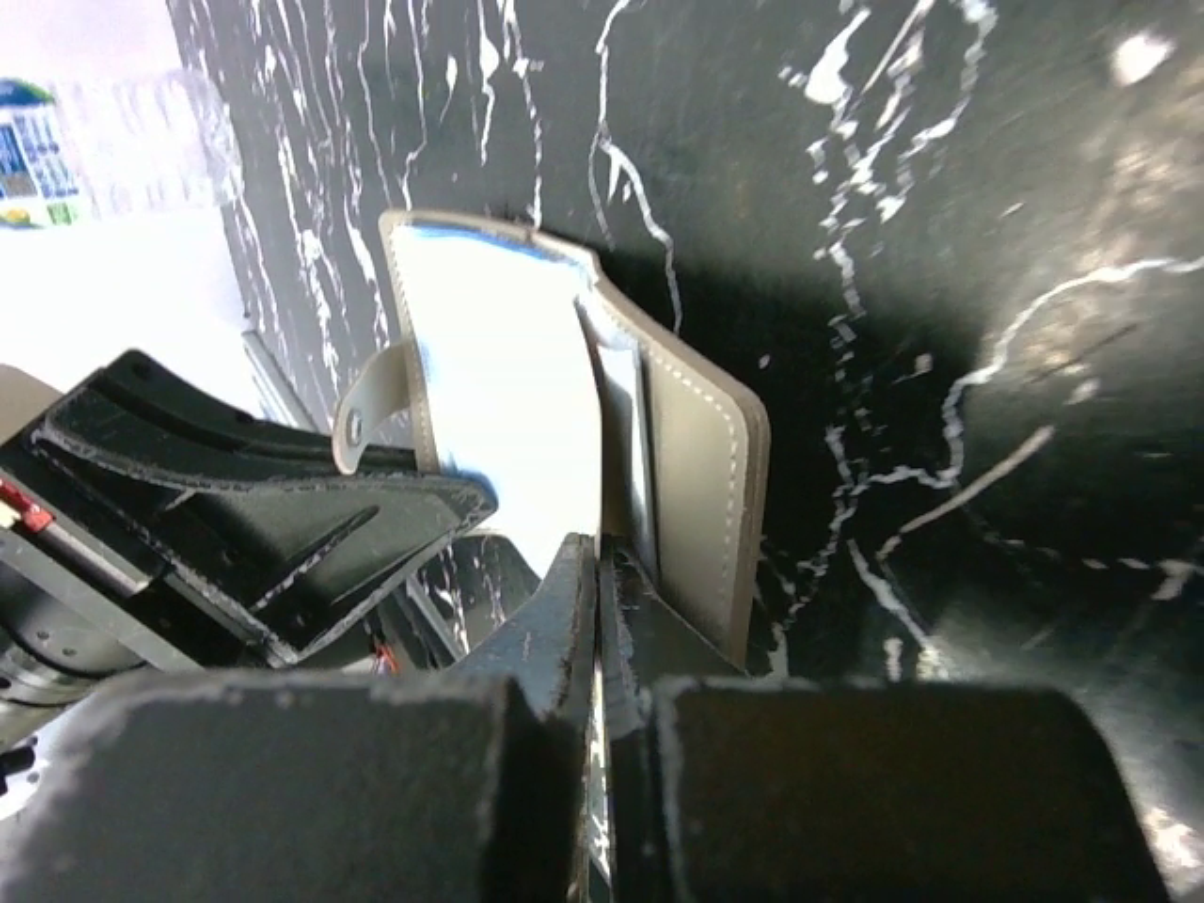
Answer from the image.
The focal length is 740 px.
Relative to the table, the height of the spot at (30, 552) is 12.5 centimetres.
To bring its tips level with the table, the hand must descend 2.2 centimetres.
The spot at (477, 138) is 0.0 centimetres above the table.
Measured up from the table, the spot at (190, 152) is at 2.4 centimetres.
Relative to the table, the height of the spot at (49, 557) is 12.2 centimetres.
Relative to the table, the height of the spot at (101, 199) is 7.5 centimetres.
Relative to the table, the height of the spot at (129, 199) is 6.2 centimetres.
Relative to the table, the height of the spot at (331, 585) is 5.7 centimetres.
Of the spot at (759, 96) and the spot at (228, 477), the spot at (759, 96) is lower.
